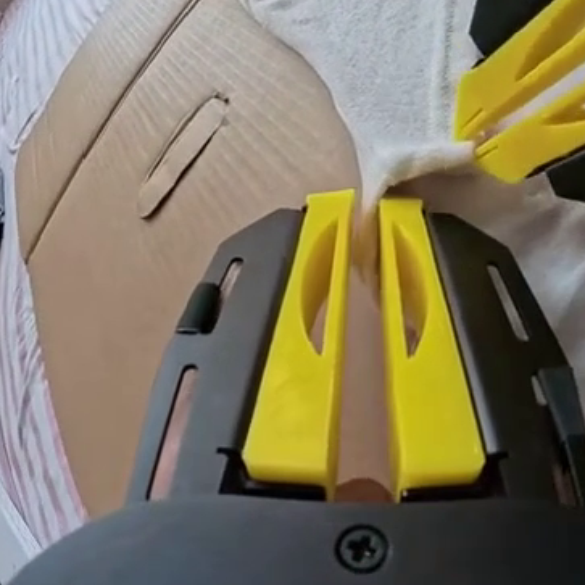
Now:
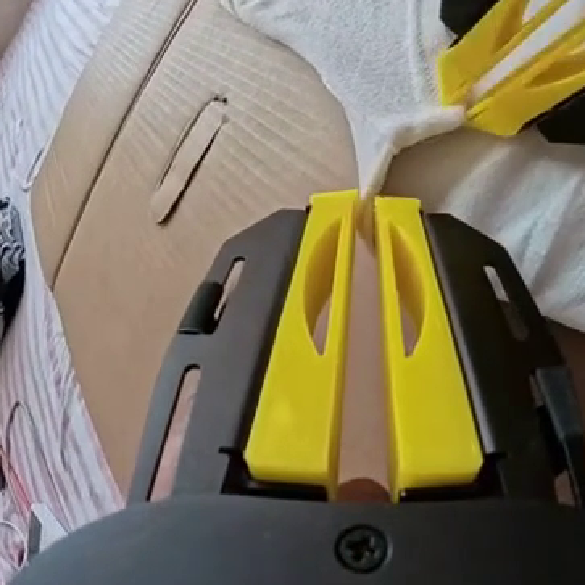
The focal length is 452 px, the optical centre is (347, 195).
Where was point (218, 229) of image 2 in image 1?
[205, 236]
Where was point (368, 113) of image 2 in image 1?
[376, 143]
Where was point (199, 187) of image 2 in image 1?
[189, 188]
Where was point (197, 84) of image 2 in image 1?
[199, 77]
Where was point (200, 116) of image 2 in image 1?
[199, 112]
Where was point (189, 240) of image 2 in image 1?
[172, 243]
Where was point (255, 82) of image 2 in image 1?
[260, 87]
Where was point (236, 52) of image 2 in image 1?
[244, 50]
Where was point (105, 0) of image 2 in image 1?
out of view
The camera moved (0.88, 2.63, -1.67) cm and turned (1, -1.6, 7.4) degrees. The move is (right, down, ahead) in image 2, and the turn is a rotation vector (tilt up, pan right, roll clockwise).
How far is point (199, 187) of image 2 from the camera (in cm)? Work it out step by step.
Same point in image 1: (189, 188)
Lens distortion: too large to triangulate
Depth ≈ 40.9 cm
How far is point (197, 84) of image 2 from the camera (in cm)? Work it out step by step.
Same point in image 1: (199, 77)
Lens distortion: too large to triangulate
Depth ≈ 47.3 cm
